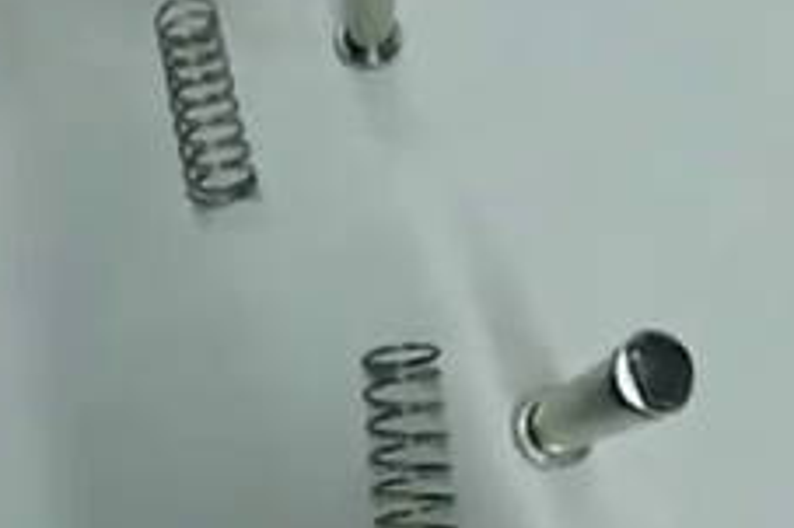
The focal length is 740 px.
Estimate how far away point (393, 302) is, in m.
0.153
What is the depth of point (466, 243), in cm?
15.8
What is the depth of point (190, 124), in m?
0.162
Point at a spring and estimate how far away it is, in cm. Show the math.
Position in the image: (407, 466)
Endpoints: (367, 486), (454, 476)
Apparent size = √((454 − 367)² + (486 − 476)²) = 88 px
Physical size ≈ 1.7 cm
Depth = focal length × physical size / apparent size = 740 × 1.7 / 88 = 14.3 cm
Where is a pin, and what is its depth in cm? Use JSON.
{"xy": [599, 400], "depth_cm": 9.7}
